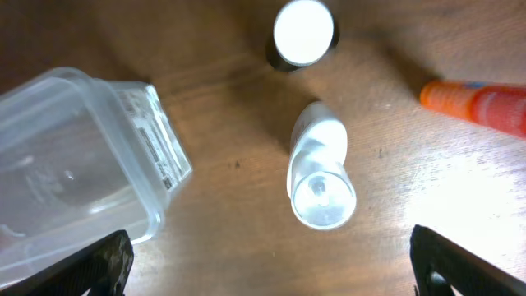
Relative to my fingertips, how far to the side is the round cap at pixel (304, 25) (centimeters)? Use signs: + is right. 2.1
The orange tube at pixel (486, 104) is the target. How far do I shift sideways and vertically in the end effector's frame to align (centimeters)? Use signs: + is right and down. 12.9, -3.1
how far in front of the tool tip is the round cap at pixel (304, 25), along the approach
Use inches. 2.9
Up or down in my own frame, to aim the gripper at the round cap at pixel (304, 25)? up
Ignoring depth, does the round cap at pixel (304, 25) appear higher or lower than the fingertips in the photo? higher
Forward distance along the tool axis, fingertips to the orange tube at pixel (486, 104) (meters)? 0.077
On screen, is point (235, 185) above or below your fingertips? above
